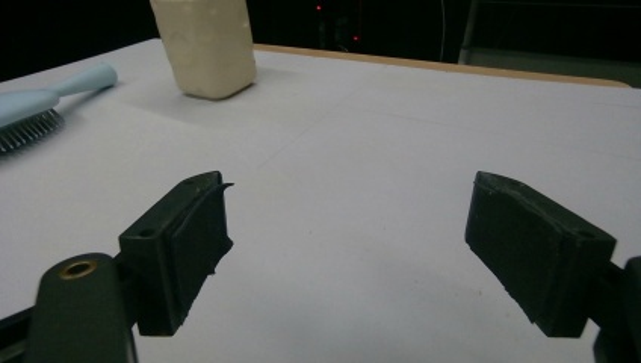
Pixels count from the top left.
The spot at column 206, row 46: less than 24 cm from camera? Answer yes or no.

no

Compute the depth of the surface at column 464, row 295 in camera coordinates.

16.4 cm.

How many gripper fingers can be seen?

Two gripper fingers can be seen.

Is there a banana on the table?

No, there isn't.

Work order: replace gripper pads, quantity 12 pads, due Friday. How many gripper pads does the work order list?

12 pads

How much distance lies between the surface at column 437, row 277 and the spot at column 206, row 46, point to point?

About 31.4 cm apart.

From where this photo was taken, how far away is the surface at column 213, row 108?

Roughly 36.9 cm.

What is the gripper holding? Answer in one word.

Nothing

